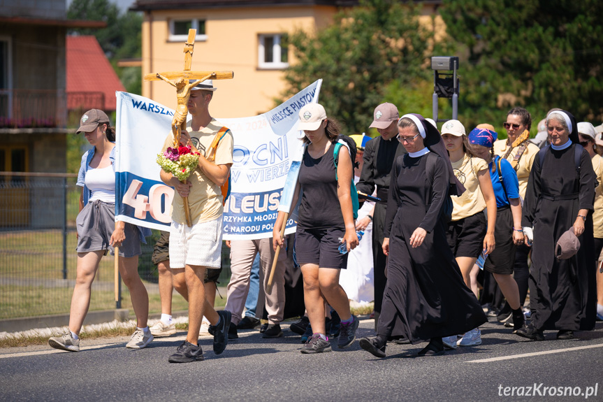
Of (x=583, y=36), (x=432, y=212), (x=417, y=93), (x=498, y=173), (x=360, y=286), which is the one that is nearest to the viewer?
(x=432, y=212)

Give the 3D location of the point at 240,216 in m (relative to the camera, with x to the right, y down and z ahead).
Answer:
(-0.62, 0.16, 16.92)

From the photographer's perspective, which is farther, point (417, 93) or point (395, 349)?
point (417, 93)

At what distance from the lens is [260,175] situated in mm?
17437

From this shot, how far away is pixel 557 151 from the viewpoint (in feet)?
54.4

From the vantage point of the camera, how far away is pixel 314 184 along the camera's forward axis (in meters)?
14.8

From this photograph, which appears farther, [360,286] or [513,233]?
[360,286]

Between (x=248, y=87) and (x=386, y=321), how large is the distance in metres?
58.5

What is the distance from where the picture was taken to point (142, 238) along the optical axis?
15.7 meters

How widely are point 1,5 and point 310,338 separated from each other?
4148 cm

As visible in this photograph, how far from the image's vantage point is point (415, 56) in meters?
60.3

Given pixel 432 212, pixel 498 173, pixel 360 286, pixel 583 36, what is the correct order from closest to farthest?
pixel 432 212 < pixel 498 173 < pixel 360 286 < pixel 583 36

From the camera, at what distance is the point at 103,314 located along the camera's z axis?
2089 cm

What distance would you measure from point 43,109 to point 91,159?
4198 centimetres

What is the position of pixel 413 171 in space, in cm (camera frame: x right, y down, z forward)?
(96, -25, 1440)

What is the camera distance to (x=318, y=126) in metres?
14.6

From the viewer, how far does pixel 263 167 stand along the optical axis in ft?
57.3

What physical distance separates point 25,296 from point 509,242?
986cm

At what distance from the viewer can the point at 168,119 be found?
53.7 ft

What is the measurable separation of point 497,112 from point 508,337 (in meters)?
28.5

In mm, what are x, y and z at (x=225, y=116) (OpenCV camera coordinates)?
(-3297, -3660, 72375)

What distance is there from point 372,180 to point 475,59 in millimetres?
33753
